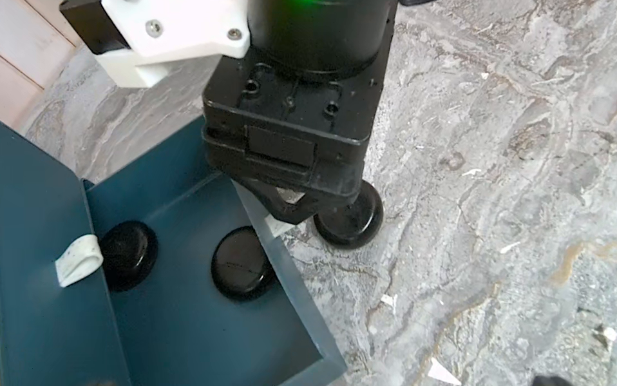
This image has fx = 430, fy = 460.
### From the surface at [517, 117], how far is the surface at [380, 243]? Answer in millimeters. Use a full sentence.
Taking depth into account, the surface at [517, 117] and the surface at [380, 243] are 130 mm apart.

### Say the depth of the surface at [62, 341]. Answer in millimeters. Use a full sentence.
The depth of the surface at [62, 341] is 204 mm.

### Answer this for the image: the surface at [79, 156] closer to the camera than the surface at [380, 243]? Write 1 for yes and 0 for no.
0

